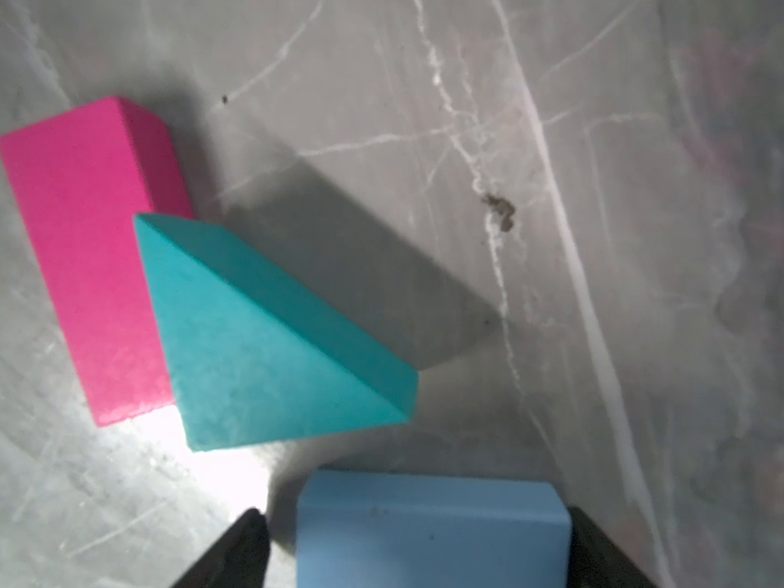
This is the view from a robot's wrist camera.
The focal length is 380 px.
Query: To remove the teal triangle from the shot by discarding one half, right or left, which half goes?
Result: left
Query: Answer false or true: the teal triangle is to the right of the light blue block at pixel 427,557.
Result: false
Query: If the image were flipped so that left becomes right, which side of the pink block at pixel 89,260 would the light blue block at pixel 427,557 be on, left or right?
Result: left
